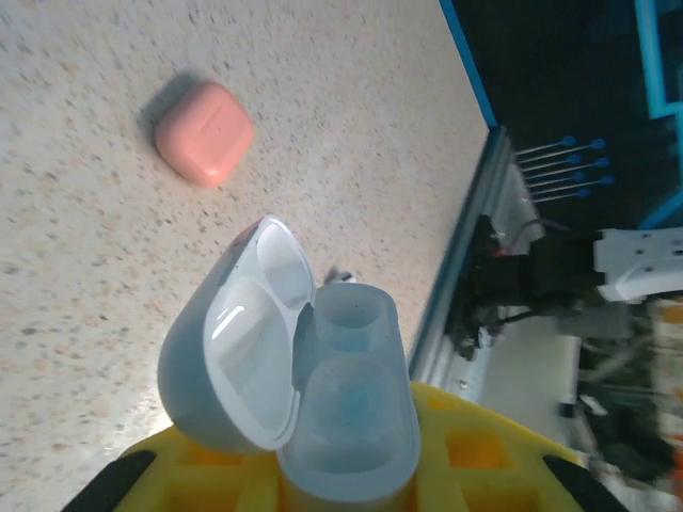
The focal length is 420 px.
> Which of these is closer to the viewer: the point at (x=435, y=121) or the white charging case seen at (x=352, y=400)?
The white charging case seen at (x=352, y=400)
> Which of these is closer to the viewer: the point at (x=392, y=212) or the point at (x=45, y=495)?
The point at (x=45, y=495)
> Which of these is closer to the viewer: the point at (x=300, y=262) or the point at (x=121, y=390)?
The point at (x=300, y=262)
